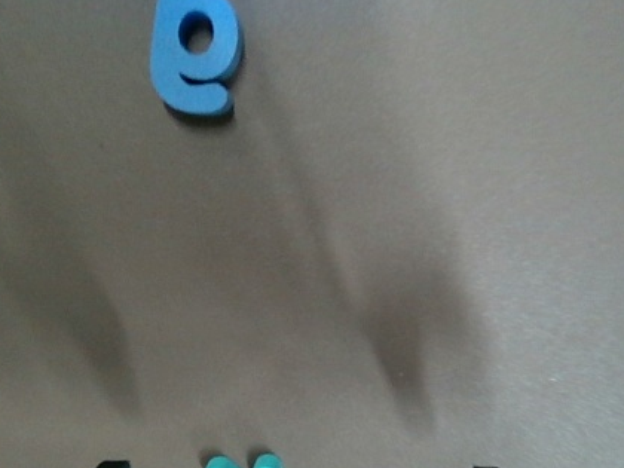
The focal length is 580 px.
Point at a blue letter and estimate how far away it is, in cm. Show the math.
Location: (187, 78)
Edge pixels: (151, 43), (239, 56)
Size in the image = √((239 - 151)² + (56 - 43)²) = 89 px
Real size ≈ 2.4 cm
Distance from the camera = focal length × real size / size in the image = 580 × 2.4 / 89 = 15.6 cm
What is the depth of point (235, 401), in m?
0.18
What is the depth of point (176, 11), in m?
0.15
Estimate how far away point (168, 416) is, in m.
0.19
